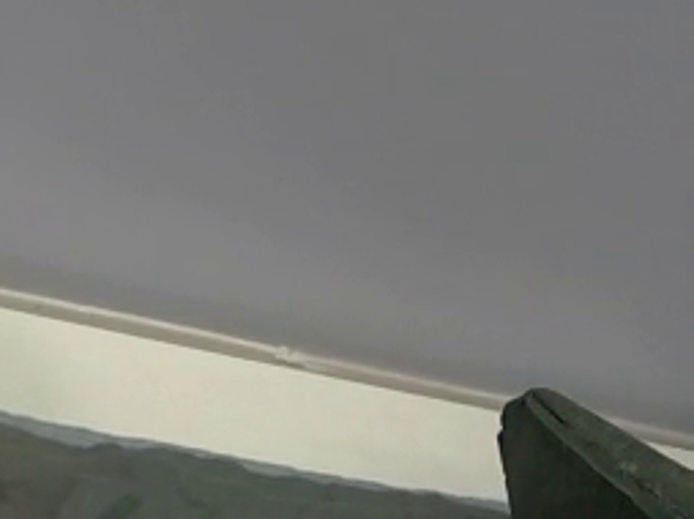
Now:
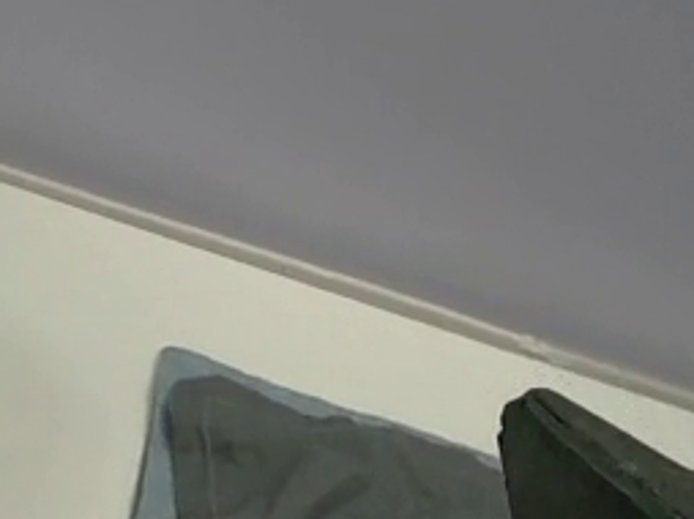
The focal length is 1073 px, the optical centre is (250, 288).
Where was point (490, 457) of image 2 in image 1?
[255, 463]
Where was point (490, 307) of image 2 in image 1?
[243, 323]
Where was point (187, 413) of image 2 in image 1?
out of view
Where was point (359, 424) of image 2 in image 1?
[126, 448]
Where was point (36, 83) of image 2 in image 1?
out of view
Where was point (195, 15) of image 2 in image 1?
out of view
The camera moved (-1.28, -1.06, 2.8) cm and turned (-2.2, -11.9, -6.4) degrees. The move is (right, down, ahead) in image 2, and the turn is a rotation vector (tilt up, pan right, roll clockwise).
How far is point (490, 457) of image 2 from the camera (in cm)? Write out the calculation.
Match in image 1: (255, 463)
Lens distortion: small
With the camera's turn undone = (255, 463) rotated by (2.2, 11.9, 6.4) degrees = (462, 436)
Disparity in x = 462 - 490 = -28 px
Pixels from centre = 462 - 250 = 212 px
Depth = (focal length * move right - pixels from centre * move ahead) / disparity = (1073 * (-1.28) - 212 * 2.8) / (-28) = (-1373.44 - 593.6) / (-28) = -1967.04 / (-28) = 70.3 cm
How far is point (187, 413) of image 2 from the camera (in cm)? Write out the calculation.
Match in image 1: out of view, so can't triangulate
Depth by eye ~ 62.5 cm
